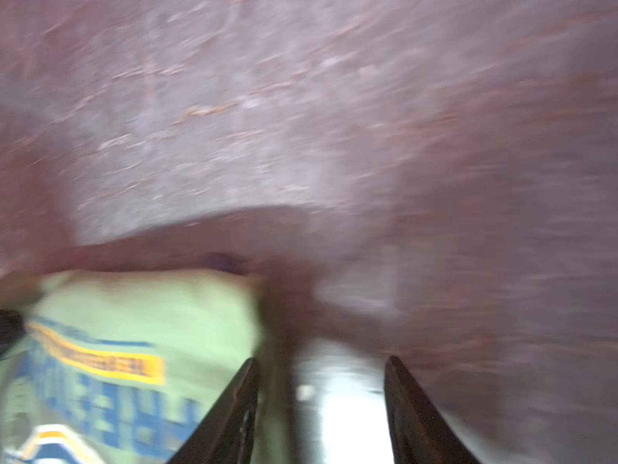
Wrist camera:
Prompt: Taking pixel <564, 108> as the closer one, how much farther is pixel <279, 202>?
Response: 4.5 cm

Prompt: What depth does the camera see pixel <270, 261> at?
Response: 12.3 cm

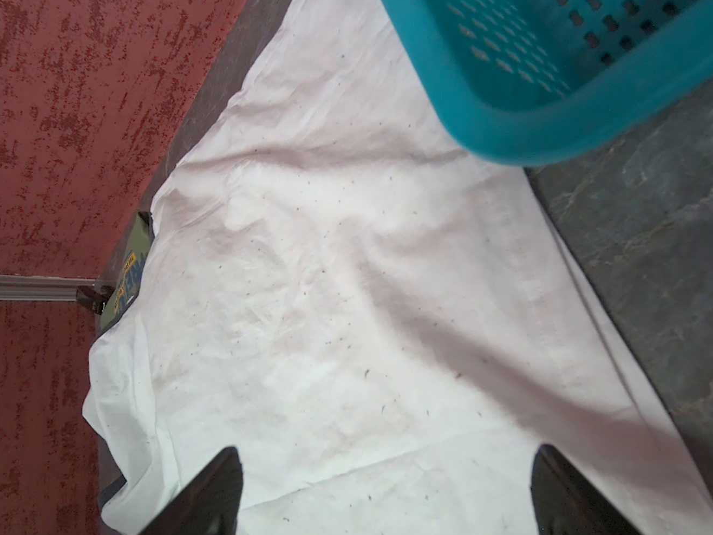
Prompt: Taking pixel <295, 184> as the closer one, how much farther is pixel <208, 40>?
Response: 15.4 cm

Prompt: What depth does the camera see pixel <352, 516> at?
Response: 25.7 cm

